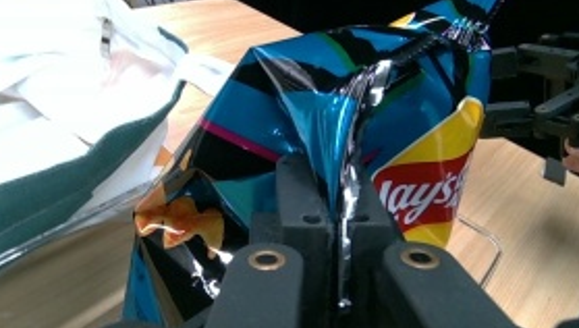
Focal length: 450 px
From the viewpoint of this photo, point (260, 256) is 2.9 inches away.
The distance between the lens and point (67, 275) is 10.7 inches.
The distance between the lens and point (453, 289) is 2.6 inches.
In the real scene, point (67, 275) and point (73, 293) are separated by 0.6 inches, point to point.
The distance between the lens and point (73, 293) is 10.4 inches.
The picture puts point (550, 48) at a depth of 14.2 inches.
Comparing how far point (84, 5) and point (160, 252) are from the camera, the farther is point (84, 5).
